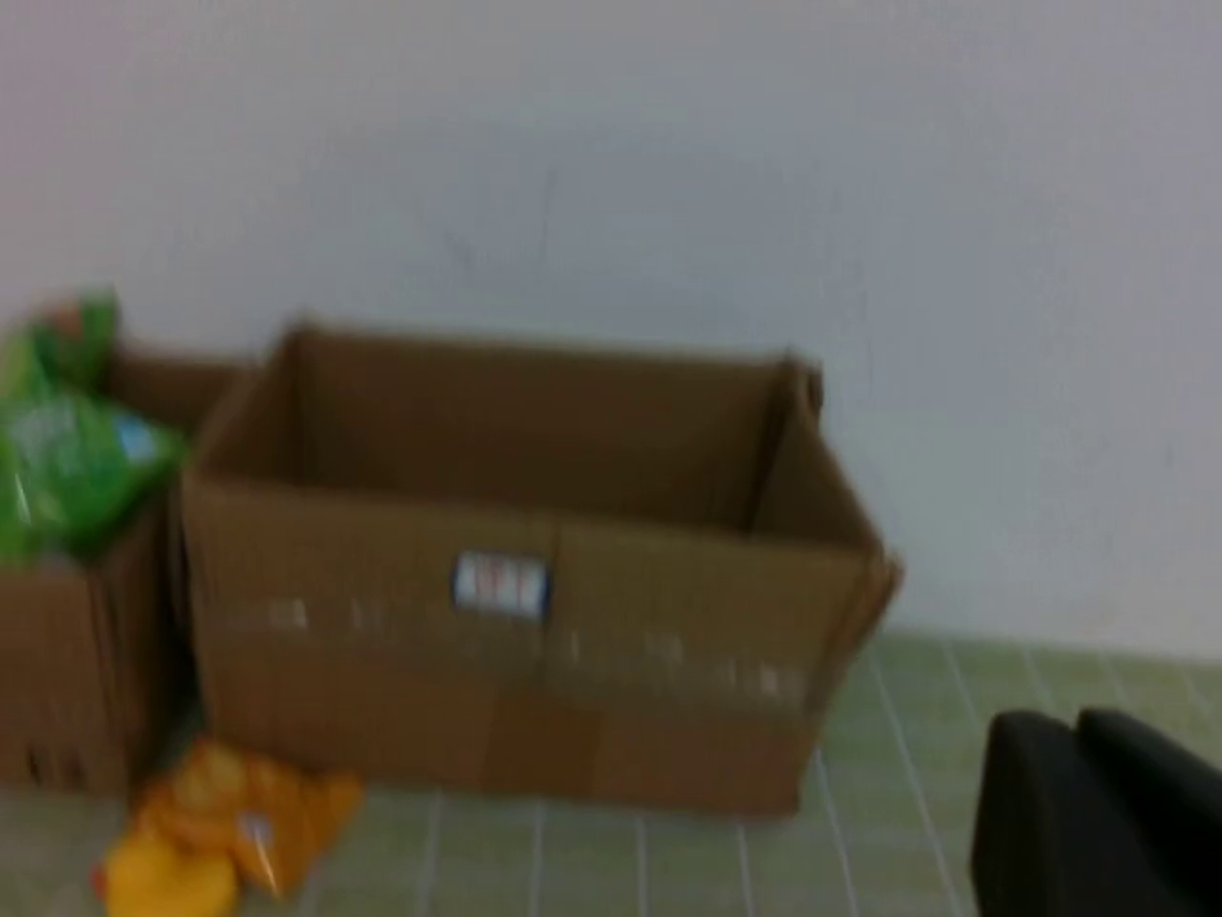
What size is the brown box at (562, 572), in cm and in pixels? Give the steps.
Actual size: about 28.5 cm
Endpoints: (189, 550), (891, 593)
Size in the image = sqrt((891 - 189)^2 + (593 - 550)^2) = 703 px
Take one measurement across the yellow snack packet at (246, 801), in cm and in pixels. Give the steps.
Actual size: about 7.6 cm
Endpoints: (178, 766), (329, 845)
Size in the image = sqrt((329 - 178)^2 + (845 - 766)^2) = 170 px
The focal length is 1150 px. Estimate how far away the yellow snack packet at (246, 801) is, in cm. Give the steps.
Distance from the camera = focal length * actual size / size in the image = 1150 * 7.6 / 170 = 51.4 cm
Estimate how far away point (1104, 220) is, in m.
0.587
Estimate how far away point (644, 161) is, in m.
0.579
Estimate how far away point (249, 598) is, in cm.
48.5
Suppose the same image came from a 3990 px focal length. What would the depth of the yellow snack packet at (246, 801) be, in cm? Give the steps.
Distance from the camera = focal length * actual size / size in the image = 3990 * 7.6 / 170 = 178.4 cm
